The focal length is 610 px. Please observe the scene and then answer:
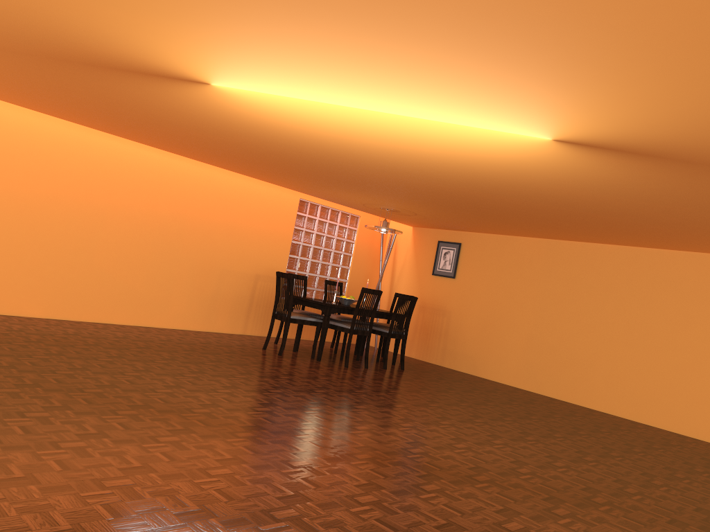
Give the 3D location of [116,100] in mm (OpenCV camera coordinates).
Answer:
(-1555, -1076, 4002)

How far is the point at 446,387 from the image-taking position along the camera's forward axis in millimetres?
5912

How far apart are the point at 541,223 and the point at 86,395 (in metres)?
4.28

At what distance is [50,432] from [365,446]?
1.51 metres

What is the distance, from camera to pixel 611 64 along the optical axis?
206 centimetres

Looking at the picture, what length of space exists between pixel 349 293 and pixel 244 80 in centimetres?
539

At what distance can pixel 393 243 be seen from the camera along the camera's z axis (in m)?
8.13

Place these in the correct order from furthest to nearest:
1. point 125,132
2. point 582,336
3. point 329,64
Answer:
point 582,336
point 125,132
point 329,64

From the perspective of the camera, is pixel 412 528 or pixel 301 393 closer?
pixel 412 528

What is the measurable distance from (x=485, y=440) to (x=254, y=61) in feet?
8.78

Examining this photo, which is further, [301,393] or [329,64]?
[301,393]

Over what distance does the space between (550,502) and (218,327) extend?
15.4ft

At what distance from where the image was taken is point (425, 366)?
7.37 meters

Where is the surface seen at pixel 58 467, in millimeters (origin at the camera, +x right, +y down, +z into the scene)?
(-1053, 716, 2185)

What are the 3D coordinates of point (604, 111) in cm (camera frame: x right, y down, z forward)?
(102, -63, 252)

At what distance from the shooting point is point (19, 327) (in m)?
4.83

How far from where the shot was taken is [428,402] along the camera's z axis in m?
4.90

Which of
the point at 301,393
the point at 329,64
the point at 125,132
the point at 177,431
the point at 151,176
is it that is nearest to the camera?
the point at 329,64

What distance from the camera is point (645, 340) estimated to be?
6.05 metres

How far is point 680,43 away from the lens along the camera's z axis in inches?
71.9

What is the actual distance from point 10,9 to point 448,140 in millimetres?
2196

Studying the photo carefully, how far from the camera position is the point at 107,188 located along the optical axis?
19.1 ft

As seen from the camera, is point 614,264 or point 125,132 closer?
point 125,132
